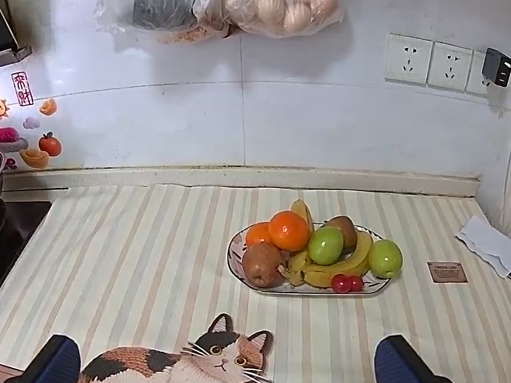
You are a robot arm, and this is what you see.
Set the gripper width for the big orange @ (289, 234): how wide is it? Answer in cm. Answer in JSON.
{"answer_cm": 6}
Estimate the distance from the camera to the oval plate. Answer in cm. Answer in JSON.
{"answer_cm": 54}
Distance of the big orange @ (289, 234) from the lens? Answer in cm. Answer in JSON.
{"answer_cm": 53}
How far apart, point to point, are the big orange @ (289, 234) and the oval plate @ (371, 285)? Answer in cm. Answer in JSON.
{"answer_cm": 16}
